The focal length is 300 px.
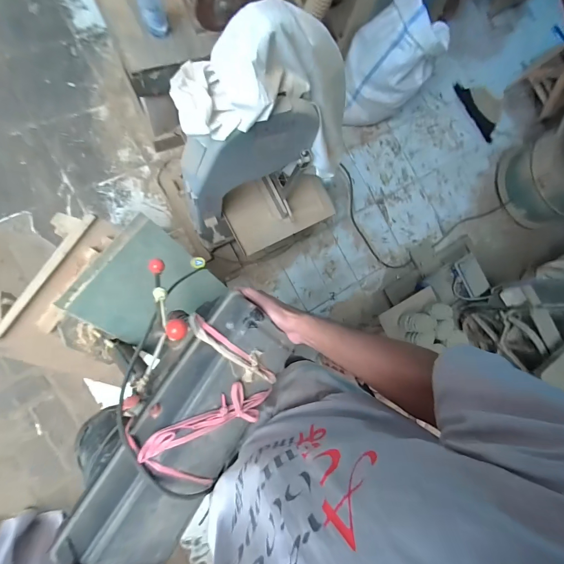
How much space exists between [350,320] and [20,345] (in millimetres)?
1182

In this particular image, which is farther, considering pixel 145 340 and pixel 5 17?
pixel 5 17

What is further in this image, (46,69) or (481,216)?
(481,216)

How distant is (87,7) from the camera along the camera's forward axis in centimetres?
132.8

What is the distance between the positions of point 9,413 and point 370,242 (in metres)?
1.628

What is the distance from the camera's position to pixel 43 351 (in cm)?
76.2

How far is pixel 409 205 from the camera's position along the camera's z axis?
5.201ft

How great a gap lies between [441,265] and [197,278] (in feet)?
4.015

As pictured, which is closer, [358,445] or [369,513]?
[369,513]

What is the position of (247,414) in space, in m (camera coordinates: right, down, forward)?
(-0.051, 0.194, 0.444)

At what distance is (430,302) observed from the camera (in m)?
1.097

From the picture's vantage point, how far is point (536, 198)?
1580 millimetres

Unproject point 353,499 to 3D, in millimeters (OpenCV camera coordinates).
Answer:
(50, 151, 208)

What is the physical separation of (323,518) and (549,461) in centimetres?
14.4

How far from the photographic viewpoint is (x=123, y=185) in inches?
51.07

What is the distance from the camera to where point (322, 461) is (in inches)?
10.56

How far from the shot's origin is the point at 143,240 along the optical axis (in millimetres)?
654

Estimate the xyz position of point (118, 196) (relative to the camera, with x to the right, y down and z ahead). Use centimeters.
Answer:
(-69.1, -36.2, 129.2)

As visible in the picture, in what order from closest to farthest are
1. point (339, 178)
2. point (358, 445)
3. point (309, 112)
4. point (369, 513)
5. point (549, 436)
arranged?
point (549, 436)
point (369, 513)
point (358, 445)
point (309, 112)
point (339, 178)

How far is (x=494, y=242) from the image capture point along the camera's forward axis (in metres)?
1.627

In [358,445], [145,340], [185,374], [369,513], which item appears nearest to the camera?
[369,513]

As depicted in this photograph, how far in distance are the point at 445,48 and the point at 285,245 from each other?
994 millimetres

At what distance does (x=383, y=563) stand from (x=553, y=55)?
234.3 centimetres
